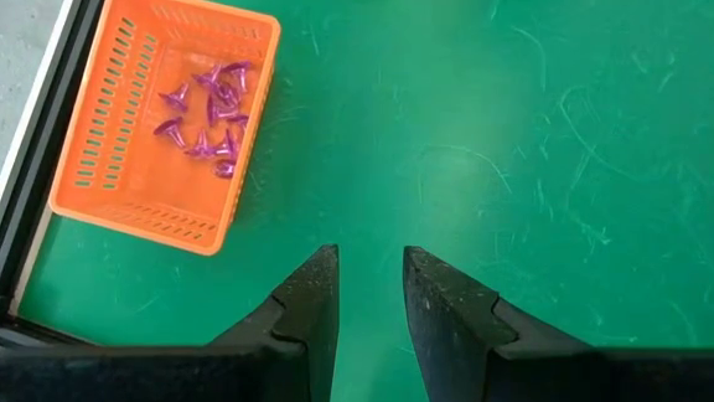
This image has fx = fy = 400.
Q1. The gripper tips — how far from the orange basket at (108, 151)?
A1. 246 mm

